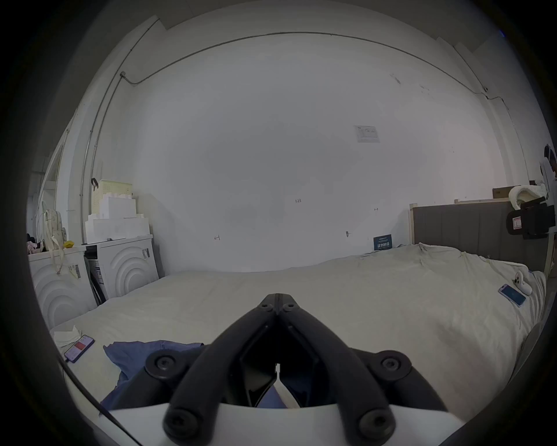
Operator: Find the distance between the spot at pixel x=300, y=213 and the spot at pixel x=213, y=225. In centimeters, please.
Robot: 66.5
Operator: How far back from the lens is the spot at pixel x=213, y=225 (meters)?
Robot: 1.207
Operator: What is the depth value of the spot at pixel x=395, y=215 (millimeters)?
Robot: 1134
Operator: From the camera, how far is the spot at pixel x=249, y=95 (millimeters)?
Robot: 1149
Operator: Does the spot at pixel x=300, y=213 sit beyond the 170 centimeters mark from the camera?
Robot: No
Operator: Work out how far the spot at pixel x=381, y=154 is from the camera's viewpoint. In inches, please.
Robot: 44.2
